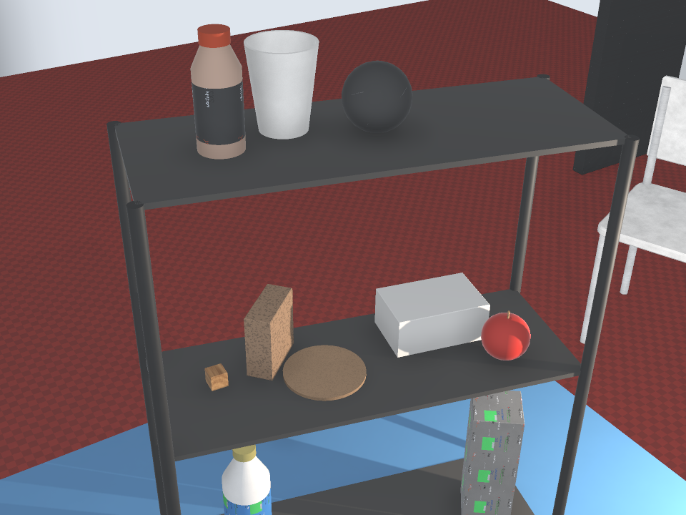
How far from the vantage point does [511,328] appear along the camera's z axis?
1.07 metres

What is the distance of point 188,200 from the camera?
31.63 inches

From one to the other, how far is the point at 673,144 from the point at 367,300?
1.20 metres

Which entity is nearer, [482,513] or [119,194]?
[119,194]

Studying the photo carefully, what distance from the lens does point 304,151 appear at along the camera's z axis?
88.6cm

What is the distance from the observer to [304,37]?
35.77 inches

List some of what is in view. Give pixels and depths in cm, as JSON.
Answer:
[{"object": "bottle", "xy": [218, 95], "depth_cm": 83.6}, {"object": "cup", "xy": [282, 80], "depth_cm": 87.1}]

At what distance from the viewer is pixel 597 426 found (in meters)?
1.46

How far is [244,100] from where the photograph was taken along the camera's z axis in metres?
4.99

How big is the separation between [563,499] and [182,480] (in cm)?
55.7

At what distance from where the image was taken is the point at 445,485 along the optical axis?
1335 mm

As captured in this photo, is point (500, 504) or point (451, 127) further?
point (500, 504)

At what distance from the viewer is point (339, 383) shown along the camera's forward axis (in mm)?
1053

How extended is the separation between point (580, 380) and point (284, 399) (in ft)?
1.18

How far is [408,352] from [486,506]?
298 mm

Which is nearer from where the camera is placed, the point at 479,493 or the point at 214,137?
the point at 214,137

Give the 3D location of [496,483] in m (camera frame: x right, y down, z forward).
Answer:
(0.210, 0.309, 1.225)

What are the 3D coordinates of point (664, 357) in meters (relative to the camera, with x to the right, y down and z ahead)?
(1.096, 0.342, 3.050)
